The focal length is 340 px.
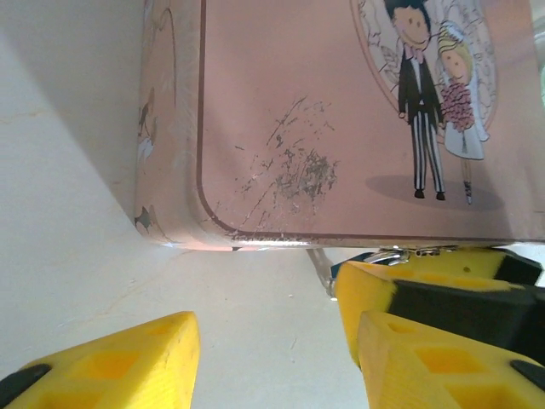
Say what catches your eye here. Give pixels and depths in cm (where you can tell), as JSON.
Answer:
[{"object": "padlock", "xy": [364, 256]}, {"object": "pink tin box", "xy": [341, 111], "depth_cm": 11.6}, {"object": "silvery shackle", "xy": [391, 256]}]

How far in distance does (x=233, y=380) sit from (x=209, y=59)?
15.2cm

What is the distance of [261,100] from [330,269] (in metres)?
0.14

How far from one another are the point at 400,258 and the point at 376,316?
100 mm

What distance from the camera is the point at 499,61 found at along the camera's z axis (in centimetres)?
19.1

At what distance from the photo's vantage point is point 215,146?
0.09 m

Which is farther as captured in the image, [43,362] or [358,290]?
[358,290]

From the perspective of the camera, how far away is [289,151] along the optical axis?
102 millimetres

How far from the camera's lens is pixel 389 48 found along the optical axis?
0.446ft

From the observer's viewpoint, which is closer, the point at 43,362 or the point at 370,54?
the point at 43,362

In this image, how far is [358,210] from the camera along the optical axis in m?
0.12

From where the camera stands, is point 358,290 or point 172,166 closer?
point 172,166

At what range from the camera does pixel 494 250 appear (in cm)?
16.6

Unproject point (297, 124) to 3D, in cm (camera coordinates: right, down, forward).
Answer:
(0.8, -2.5, 10.5)

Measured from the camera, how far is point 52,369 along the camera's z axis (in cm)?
6.3

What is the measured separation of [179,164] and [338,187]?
5.1cm

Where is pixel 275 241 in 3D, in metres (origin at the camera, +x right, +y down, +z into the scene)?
(0.001, 0.011, 0.097)

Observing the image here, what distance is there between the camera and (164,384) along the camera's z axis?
0.225 ft
